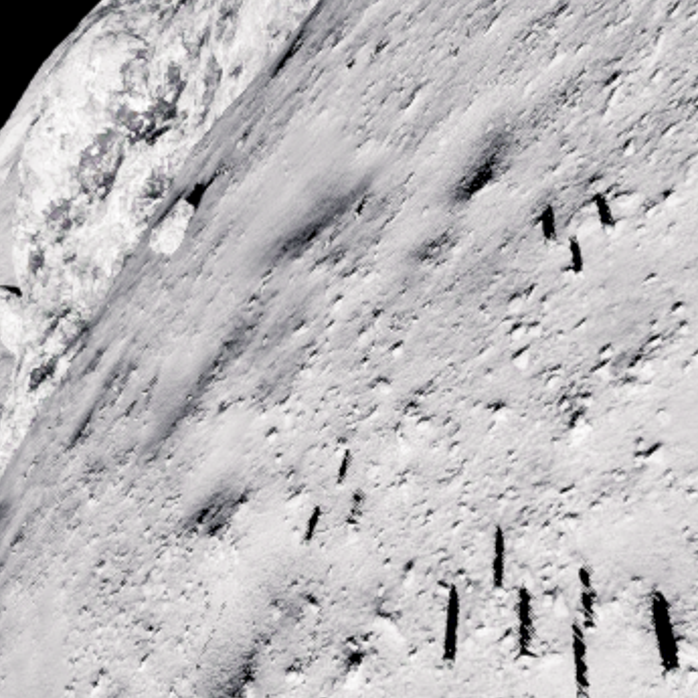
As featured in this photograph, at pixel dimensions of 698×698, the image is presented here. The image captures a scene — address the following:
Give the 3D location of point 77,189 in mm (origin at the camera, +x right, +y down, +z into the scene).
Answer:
(-3889, -2184, 9802)

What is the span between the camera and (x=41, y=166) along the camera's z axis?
9972 millimetres

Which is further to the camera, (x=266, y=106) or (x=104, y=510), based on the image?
(x=266, y=106)

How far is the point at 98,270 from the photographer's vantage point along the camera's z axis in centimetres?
903

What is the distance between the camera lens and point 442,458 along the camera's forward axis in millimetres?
2654

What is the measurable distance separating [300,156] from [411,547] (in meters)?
3.44

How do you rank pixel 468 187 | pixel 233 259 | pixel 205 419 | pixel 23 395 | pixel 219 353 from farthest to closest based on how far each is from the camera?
pixel 23 395 > pixel 233 259 > pixel 219 353 > pixel 205 419 > pixel 468 187

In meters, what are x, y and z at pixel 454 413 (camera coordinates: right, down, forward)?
(0.44, 0.29, 2.72)

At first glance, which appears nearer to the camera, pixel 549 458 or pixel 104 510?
pixel 549 458

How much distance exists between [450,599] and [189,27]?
29.0ft

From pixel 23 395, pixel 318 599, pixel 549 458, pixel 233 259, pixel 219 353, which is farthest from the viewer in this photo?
pixel 23 395

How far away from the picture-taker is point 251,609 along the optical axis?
10.2ft

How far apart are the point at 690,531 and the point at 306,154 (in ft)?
13.0

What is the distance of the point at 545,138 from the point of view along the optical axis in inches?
124

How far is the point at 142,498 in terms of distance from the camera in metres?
4.52

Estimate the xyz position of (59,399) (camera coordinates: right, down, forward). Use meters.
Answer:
(-3.49, 0.65, 7.78)

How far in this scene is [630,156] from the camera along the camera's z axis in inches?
107

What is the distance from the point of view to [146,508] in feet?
14.4

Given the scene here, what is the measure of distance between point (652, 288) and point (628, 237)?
27cm

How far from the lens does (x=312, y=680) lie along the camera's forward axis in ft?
8.64

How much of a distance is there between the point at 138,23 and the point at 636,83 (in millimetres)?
8726

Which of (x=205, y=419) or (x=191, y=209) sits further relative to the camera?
(x=191, y=209)

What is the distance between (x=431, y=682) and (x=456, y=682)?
109mm
